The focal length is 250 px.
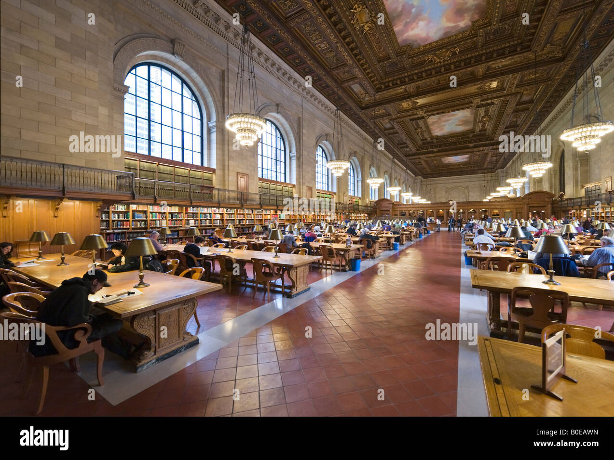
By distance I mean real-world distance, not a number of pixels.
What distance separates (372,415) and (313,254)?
6763 mm

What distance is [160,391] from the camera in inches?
90.6

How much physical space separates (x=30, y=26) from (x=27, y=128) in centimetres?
262

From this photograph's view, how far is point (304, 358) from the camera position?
2.86 m

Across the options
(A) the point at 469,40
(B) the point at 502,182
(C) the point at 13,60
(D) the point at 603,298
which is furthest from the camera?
(B) the point at 502,182

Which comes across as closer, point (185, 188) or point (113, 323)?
point (113, 323)

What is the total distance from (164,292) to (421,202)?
36.8 meters

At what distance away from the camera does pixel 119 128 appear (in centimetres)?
841

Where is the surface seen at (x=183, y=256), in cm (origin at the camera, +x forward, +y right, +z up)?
(571, -275, -59)

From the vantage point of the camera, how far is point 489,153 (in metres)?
27.1

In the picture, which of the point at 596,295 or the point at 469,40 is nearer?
the point at 596,295

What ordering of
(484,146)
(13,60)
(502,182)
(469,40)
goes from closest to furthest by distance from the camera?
1. (13,60)
2. (469,40)
3. (484,146)
4. (502,182)

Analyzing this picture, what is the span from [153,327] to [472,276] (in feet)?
13.3

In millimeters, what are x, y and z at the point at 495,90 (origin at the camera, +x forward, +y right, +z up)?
(13914, 10342, 7656)

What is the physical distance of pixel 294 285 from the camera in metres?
5.16

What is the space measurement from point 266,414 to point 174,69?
12.7 metres

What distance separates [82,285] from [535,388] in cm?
332

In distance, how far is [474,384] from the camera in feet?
7.68

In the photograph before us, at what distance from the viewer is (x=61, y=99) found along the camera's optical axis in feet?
23.2

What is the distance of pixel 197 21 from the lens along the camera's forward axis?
1043cm

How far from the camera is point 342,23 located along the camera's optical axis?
9.31 m

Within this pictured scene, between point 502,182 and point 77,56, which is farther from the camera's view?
point 502,182
